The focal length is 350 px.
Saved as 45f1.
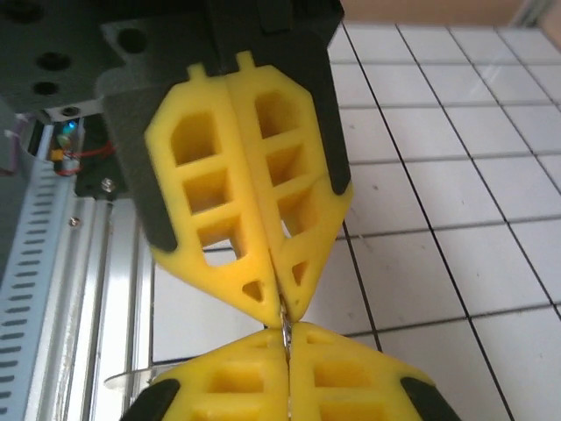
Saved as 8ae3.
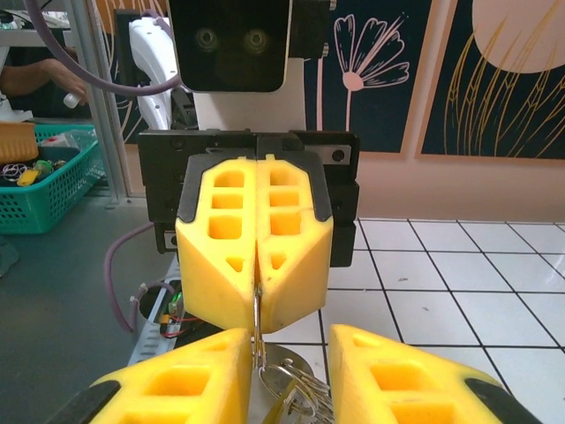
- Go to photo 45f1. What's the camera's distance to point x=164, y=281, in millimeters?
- 323 mm
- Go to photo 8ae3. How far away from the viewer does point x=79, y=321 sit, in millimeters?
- 446 mm
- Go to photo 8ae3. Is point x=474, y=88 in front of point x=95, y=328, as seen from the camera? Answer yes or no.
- No
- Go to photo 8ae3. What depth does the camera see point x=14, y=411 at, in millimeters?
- 348 mm
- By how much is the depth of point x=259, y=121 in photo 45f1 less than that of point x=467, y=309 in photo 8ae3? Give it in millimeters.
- 402 mm
